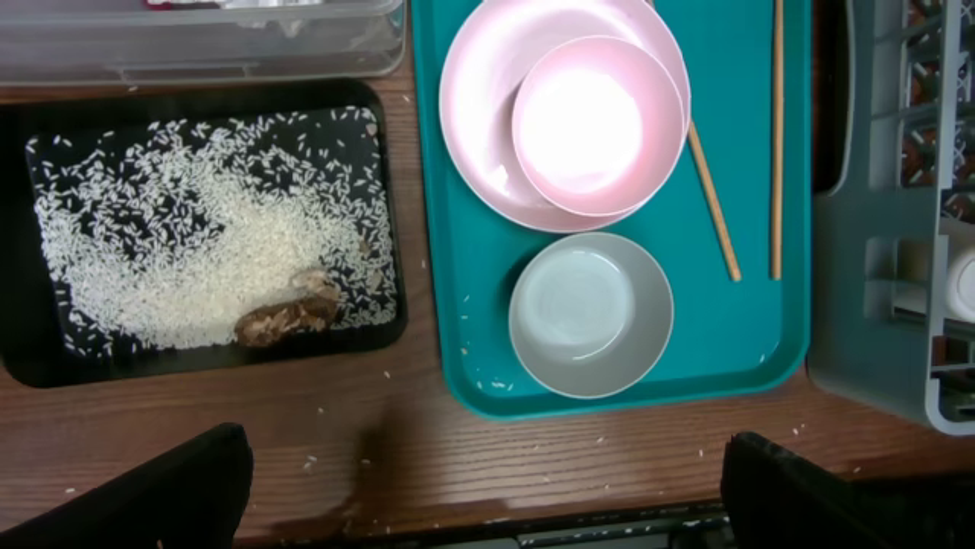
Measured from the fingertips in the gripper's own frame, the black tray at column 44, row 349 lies 0.327 m left, 0.136 m down and 0.228 m forward.
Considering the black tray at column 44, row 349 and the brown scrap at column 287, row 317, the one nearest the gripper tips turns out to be the brown scrap.
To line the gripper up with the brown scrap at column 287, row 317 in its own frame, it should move 0.149 m left and 0.116 m down.
